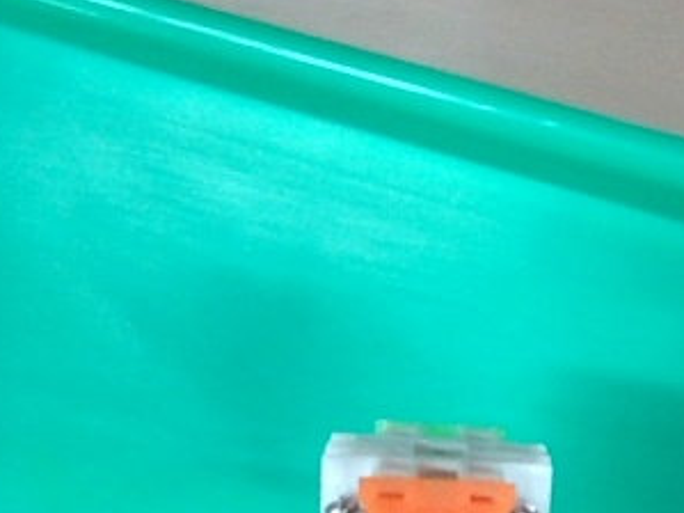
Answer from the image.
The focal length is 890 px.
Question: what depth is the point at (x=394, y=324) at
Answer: Around 26.2 cm.

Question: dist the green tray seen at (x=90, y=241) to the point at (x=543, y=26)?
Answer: Around 15.2 cm.

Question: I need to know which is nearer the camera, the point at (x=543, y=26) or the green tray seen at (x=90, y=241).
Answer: The point at (x=543, y=26).

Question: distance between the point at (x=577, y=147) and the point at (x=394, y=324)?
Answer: Around 7.8 cm.

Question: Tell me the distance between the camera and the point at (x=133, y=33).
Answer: Around 25.8 cm.

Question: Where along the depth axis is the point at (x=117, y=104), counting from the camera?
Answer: Around 28.1 cm.

